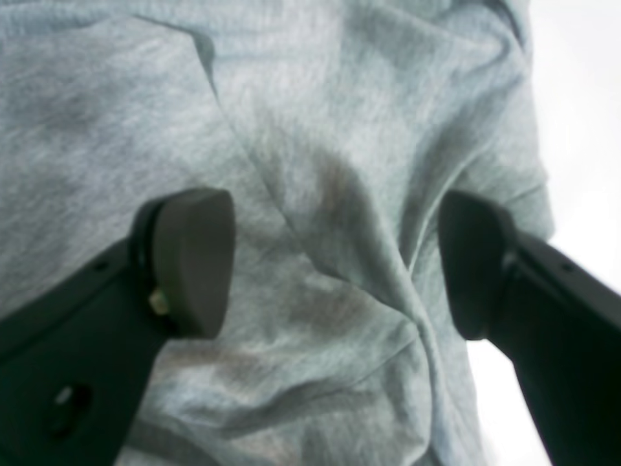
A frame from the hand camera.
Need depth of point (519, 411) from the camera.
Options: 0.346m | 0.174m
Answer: 0.174m
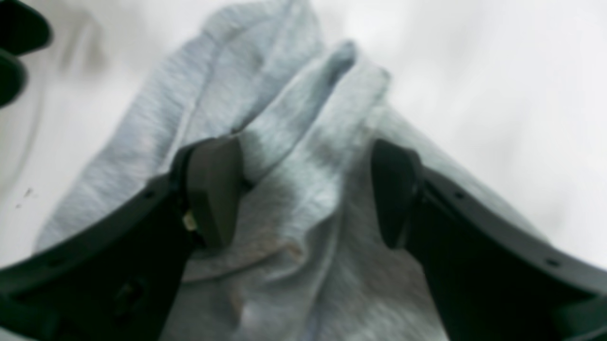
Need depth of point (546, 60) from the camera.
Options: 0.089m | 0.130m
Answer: 0.130m
